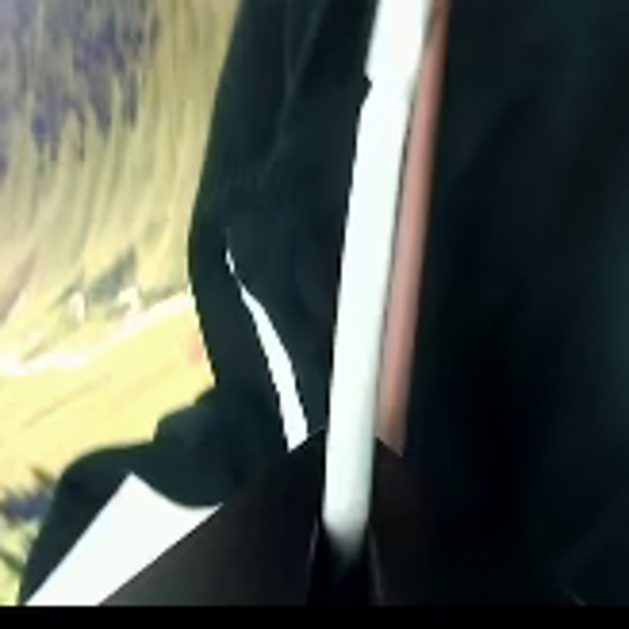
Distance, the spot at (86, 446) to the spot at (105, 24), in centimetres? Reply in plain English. The distance is about 26.6 cm.
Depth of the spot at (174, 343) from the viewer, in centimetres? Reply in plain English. Approximately 46.0 cm.
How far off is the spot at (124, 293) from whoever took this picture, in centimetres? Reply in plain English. It's 47.6 cm away.
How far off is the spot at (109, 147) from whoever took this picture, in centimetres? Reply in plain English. It's roughly 51.8 cm from the lens.
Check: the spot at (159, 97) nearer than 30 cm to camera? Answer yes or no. No
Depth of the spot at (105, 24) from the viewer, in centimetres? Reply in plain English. The camera is 55.6 cm from the spot at (105, 24).
